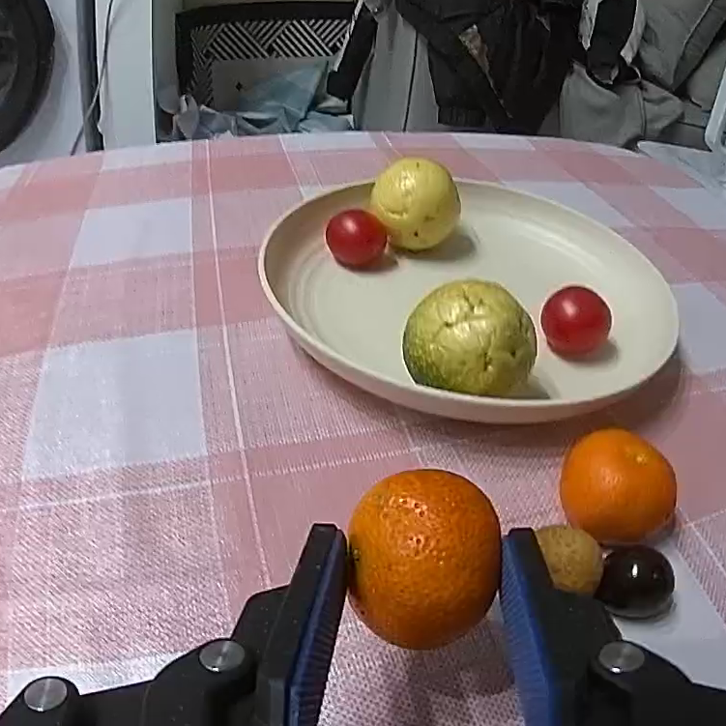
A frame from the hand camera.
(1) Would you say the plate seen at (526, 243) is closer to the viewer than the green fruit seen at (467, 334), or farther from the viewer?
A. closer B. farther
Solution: B
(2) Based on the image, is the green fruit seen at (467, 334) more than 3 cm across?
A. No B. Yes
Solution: B
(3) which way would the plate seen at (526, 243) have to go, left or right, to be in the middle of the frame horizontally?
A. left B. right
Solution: A
